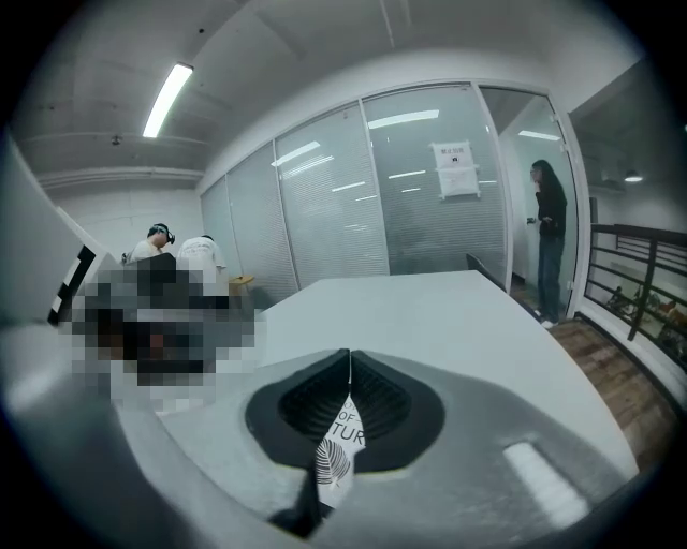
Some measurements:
(1) Compare the depth of the spot at column 481, row 258 and the spot at column 319, row 217. Which is farther?
Solution: the spot at column 319, row 217
(2) So how far is the spot at column 273, row 292 from the spot at column 388, row 239 in feet?
Solution: around 5.4 ft
(3) farther from camera: the spot at column 240, row 254 or the spot at column 452, row 205?
Solution: the spot at column 240, row 254
